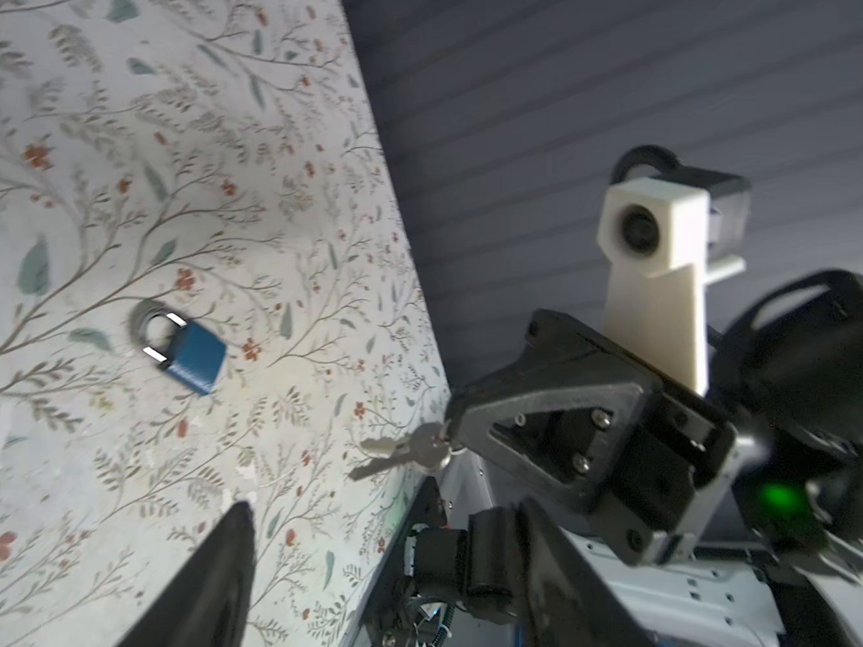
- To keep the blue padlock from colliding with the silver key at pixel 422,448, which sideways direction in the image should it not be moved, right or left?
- right
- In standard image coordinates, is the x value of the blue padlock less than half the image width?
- yes
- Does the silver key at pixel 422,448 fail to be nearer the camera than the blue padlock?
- no
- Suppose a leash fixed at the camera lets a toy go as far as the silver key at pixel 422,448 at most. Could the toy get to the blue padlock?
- no
